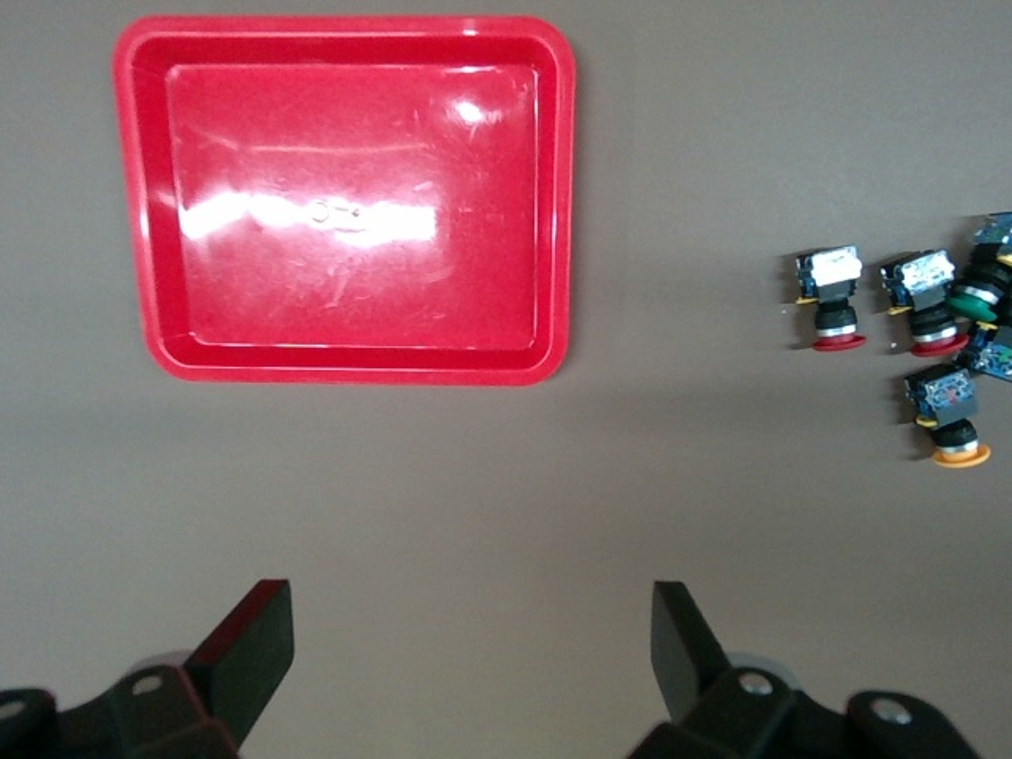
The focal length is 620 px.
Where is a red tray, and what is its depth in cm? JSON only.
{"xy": [350, 185], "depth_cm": 47.8}
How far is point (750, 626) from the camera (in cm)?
55.5
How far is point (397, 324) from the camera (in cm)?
50.1
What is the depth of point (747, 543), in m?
0.538
